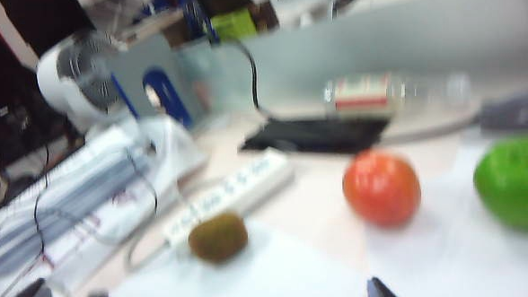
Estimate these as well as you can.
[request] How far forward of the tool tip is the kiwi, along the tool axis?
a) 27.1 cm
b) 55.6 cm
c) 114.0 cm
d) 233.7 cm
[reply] a
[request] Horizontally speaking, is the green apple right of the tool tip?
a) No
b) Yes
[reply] b
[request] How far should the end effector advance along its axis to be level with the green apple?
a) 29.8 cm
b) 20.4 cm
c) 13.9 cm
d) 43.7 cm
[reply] b
